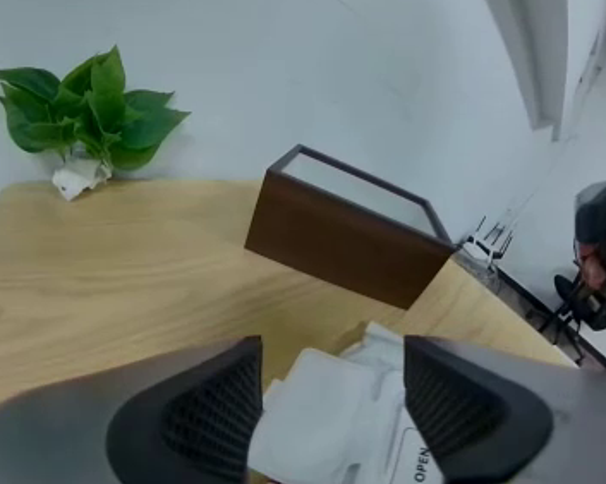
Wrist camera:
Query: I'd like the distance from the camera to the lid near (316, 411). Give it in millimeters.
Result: It's 150 mm away.
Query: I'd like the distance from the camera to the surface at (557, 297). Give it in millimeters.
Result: It's 1858 mm away.
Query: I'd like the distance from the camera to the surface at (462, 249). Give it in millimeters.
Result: It's 1626 mm away.
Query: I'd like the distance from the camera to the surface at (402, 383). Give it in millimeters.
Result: It's 164 mm away.
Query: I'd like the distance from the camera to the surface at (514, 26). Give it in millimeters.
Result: It's 505 mm away.
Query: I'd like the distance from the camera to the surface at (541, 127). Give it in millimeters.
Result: It's 1366 mm away.
